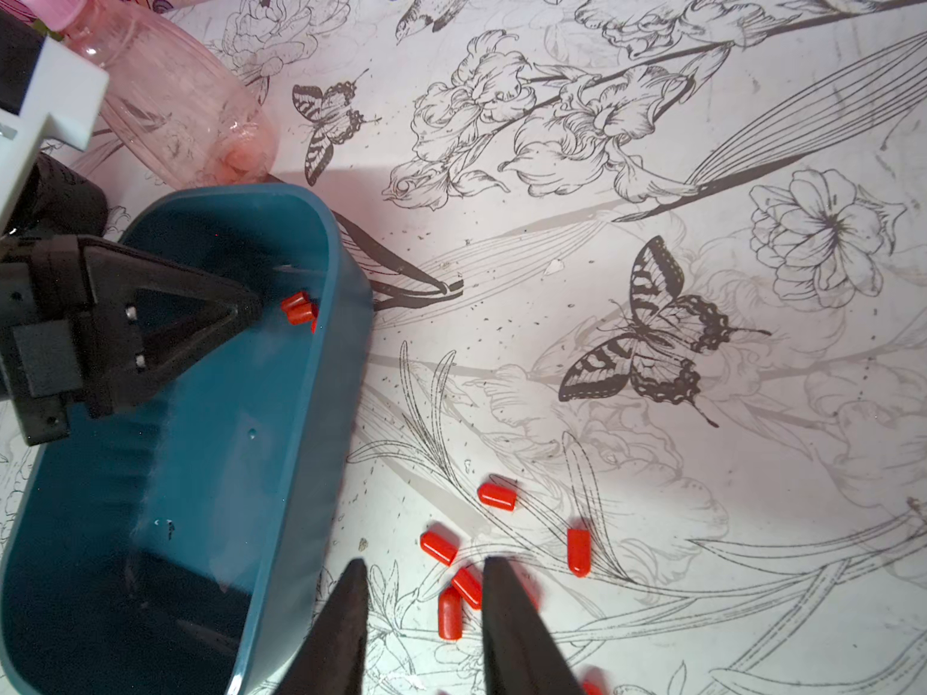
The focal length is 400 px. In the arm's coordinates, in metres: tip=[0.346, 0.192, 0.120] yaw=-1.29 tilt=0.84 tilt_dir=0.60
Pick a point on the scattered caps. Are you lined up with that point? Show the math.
Scattered caps: pixel (466, 588)
Where the gripper would land, going straight down: (501, 540)
Offset right in the image ≈ -0.016 m
Offset up in the image ≈ -0.018 m
Image right, in the arm's axes = (cos(yaw), sin(yaw)) = (cos(-1.29), sin(-1.29)) = (0.277, -0.961)
Image up, in the arm's axes = (-sin(yaw), cos(yaw)) = (0.961, 0.277)
Move = offset right × image right + offset up × image up = -0.016 × (0.277, -0.961) + (-0.018) × (0.961, 0.277) = (-0.022, 0.010) m
Target = tip + move = (0.346, 0.192) + (-0.022, 0.010) = (0.324, 0.202) m
Distance to move = √((-0.022)² + 0.010²) = 0.024 m
Lined up (within 0.02 m)? 0.024 ≥ 0.02, so no
